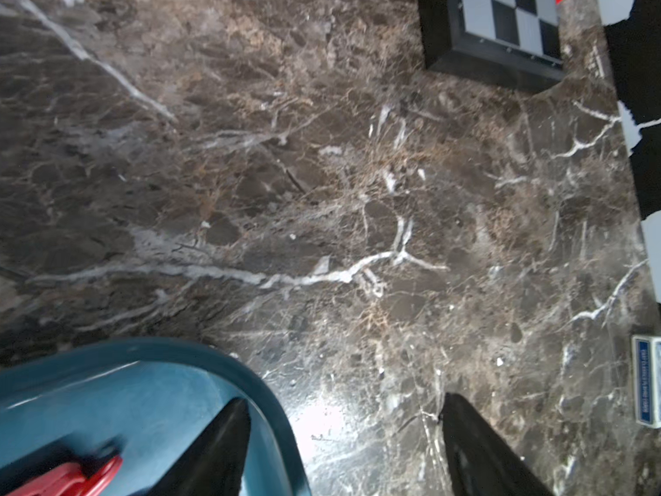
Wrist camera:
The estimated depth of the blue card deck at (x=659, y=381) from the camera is 0.317 m.
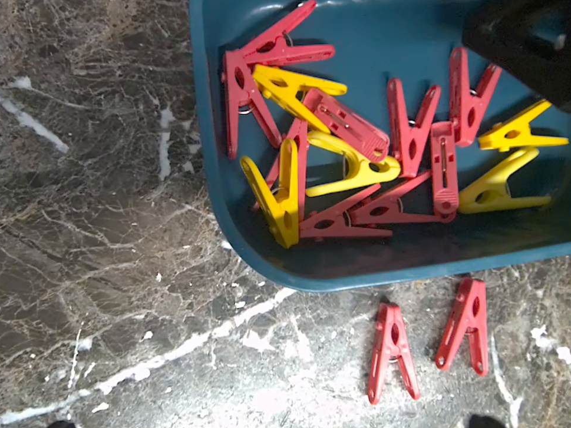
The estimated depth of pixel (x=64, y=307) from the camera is 0.215 m.
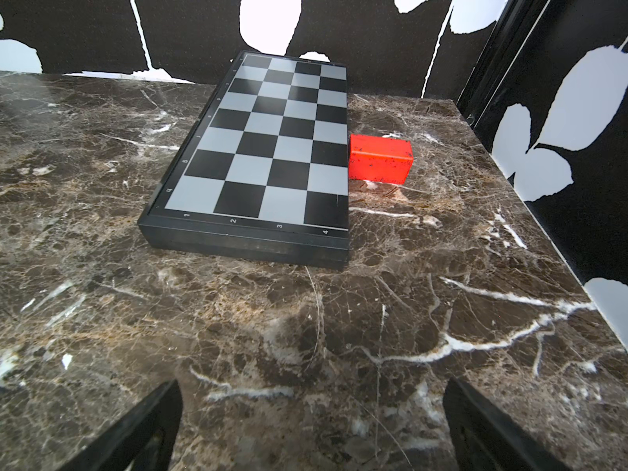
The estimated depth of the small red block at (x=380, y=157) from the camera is 0.245 m.
